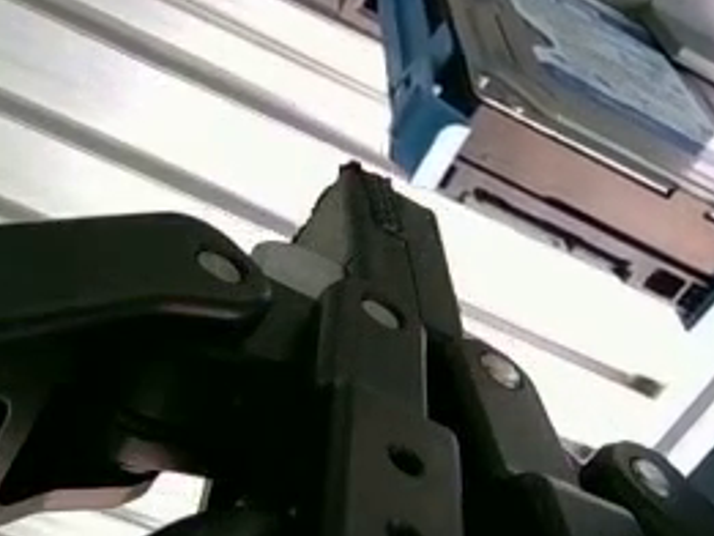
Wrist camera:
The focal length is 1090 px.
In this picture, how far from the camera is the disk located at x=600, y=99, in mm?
244 mm
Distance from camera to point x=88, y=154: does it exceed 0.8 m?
no
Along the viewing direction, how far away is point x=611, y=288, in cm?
41.5 cm
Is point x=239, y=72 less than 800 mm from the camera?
yes
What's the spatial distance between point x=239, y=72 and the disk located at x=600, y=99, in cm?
15.5 cm
